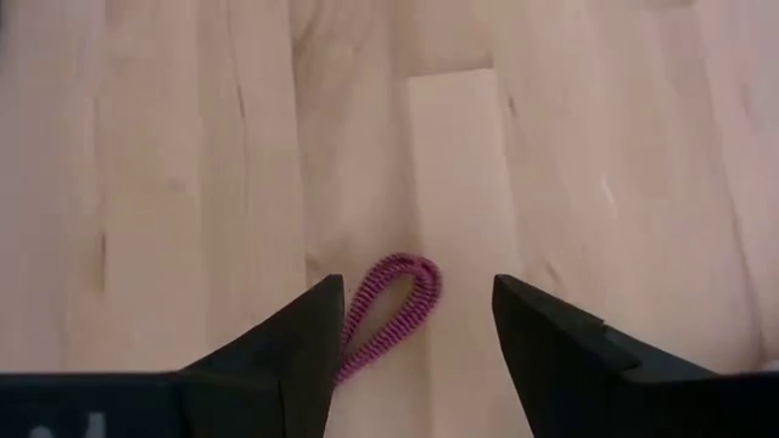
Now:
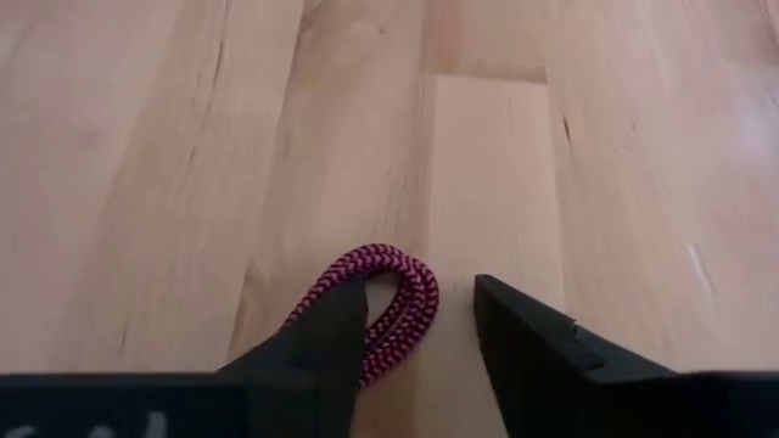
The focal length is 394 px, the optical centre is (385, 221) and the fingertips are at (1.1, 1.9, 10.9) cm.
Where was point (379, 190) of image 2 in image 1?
[379, 187]
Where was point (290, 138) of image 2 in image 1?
[308, 155]
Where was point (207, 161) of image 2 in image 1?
[259, 188]
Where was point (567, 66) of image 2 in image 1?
[509, 48]
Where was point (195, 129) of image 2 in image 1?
[241, 164]
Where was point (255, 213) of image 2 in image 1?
[300, 220]
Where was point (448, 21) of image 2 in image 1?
[409, 28]
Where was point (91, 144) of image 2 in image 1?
[175, 191]
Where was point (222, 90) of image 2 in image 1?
[251, 129]
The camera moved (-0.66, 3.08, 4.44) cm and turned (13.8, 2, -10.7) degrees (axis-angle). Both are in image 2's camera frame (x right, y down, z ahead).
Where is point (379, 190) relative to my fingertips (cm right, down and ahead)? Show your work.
In image 1: (379, 187)
Lens distortion: small
Corrected for the turn = (379, 187) rotated by (-13.8, -2, 10.7) degrees = (363, 280)
Shift in y = 280 - 190 = 90 px
Pixels from centre = 280 - 221 = 59 px
Depth = (focal length * move down - pixels from centre * move ahead) / shift = (394 * 3.08 - 59 * 4.44) / 90 = (1213.52 - 261.96) / 90 = 951.56 / 90 = 10.6 cm
Right of the camera = (x - centre x) * depth / focal length = (379 - 385) * 10.6 / 394 = -0.2 cm
Down from the camera = (y - centre y) * depth / focal length = (190 - 221) * 10.6 / 394 = -0.8 cm
From the fingertips = (right, down, depth) - fingertips = (-0.2, -0.8, 10.6) - (1.1, 1.9, 10.9) = (-1.3, -2.7, -0.3) cm
Would the fingertips close on that exact spot? no
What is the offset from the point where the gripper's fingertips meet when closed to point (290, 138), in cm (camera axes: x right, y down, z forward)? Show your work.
In image 1: (308, 155)
Lens distortion: small
Corrected for the turn = (308, 155) rotated by (-13.8, -2, 10.7) degrees = (300, 236)
Shift in y = 236 - 138 = 98 px
Pixels from centre = 236 - 221 = 15 px
Depth = (focal length * move down - pixels from centre * move ahead) / shift = (394 * 3.08 - 15 * 4.44) / 98 = (1213.52 - 66.6) / 98 = 1146.92 / 98 = 11.7 cm
Right of the camera = (x - centre x) * depth / focal length = (290 - 385) * 11.7 / 394 = -2.8 cm
Down from the camera = (y - centre y) * depth / focal length = (138 - 221) * 11.7 / 394 = -2.5 cm
From the fingertips = (right, down, depth) - fingertips = (-2.8, -2.5, 11.7) - (1.1, 1.9, 10.9) = (-3.9, -4.4, 0.8) cm
Would the fingertips close on that exact spot? no
